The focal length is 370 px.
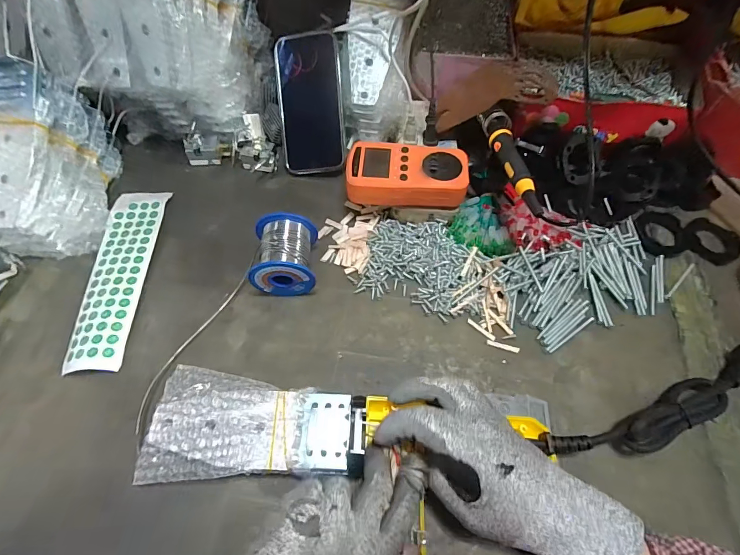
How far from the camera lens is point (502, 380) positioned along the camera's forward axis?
0.350m

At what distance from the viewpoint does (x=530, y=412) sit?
0.335 m

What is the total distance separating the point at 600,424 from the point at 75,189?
1.868 ft

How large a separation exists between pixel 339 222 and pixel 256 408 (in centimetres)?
22.0

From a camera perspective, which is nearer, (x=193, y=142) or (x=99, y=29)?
(x=99, y=29)

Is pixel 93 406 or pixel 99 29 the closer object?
pixel 93 406

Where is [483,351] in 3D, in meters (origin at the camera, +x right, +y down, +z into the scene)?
(0.112, 0.073, 0.364)

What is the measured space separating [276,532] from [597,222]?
1.437ft

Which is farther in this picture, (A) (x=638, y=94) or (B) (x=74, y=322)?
(A) (x=638, y=94)

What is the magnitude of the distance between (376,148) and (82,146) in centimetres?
32.1

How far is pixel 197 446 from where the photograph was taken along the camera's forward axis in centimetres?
29.4

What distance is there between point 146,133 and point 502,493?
0.573 meters

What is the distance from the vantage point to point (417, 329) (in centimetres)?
37.4

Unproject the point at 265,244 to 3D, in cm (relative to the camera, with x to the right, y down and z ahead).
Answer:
(-10.3, -3.3, 36.8)

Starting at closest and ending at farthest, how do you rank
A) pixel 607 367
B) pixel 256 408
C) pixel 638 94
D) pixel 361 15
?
1. pixel 256 408
2. pixel 607 367
3. pixel 361 15
4. pixel 638 94

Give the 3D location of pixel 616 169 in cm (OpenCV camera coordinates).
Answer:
(31.0, -13.6, 46.8)

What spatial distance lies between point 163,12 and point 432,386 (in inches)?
16.28

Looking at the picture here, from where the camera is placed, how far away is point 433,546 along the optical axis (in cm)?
28.7

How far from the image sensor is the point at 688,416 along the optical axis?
1.016ft

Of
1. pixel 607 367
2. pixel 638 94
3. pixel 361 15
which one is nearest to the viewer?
pixel 607 367

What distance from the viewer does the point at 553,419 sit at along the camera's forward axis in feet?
1.096

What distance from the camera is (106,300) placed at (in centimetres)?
37.0

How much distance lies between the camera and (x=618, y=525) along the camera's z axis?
237 mm
